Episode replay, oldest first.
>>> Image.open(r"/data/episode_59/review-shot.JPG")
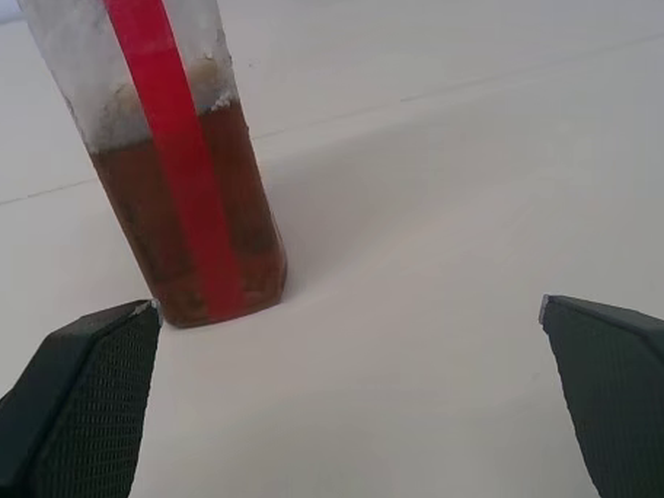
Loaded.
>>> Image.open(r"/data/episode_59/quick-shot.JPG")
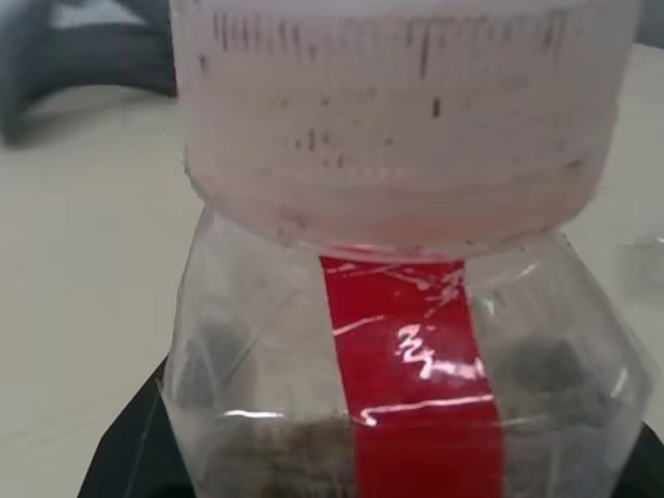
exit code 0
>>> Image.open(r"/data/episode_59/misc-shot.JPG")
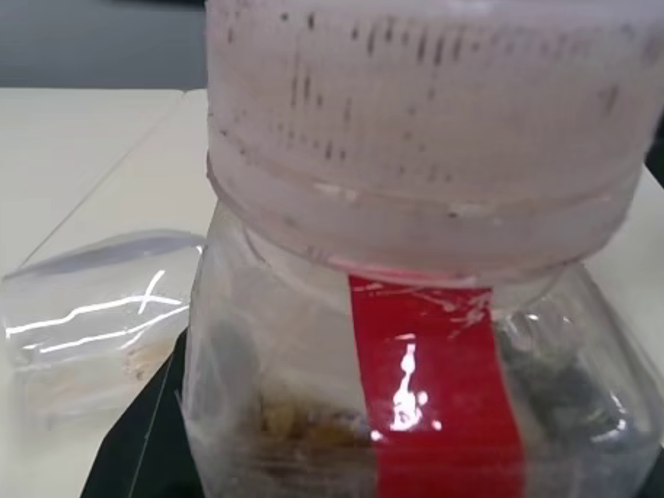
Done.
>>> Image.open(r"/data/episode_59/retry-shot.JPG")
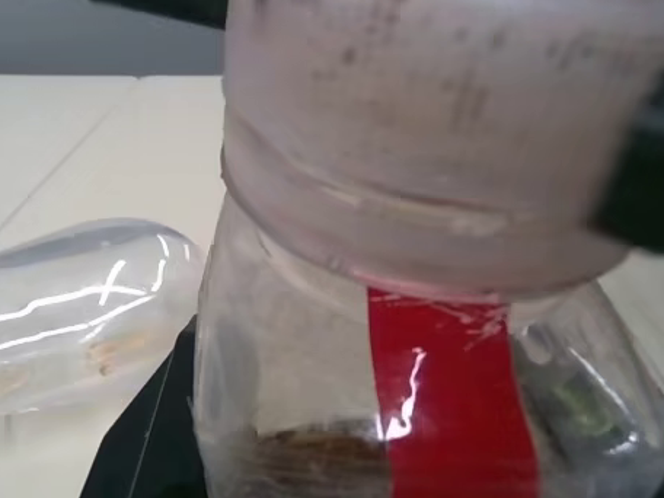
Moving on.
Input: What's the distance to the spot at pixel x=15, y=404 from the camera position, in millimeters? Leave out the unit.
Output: 212
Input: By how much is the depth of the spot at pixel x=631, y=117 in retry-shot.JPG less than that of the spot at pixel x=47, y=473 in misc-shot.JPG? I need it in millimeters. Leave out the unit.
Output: 102
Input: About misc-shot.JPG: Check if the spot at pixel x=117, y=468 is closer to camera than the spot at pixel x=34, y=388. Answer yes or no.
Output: Yes
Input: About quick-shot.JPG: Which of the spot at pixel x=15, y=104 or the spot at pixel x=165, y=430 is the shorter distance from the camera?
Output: spot at pixel x=165, y=430
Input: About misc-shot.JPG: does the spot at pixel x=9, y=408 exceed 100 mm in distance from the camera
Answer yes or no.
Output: Yes
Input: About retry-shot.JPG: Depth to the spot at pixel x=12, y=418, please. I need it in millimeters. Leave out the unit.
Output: 216
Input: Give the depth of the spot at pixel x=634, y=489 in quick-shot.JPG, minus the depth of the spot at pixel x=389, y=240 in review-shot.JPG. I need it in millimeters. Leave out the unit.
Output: -140
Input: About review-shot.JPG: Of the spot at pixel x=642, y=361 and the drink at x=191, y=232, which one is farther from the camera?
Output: drink at x=191, y=232
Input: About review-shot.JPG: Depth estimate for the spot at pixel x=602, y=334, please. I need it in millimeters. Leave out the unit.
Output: 85
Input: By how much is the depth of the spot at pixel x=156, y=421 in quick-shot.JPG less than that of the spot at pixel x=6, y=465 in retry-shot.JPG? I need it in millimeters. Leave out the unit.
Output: 138
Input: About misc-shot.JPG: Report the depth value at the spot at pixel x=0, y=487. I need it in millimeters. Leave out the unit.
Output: 204
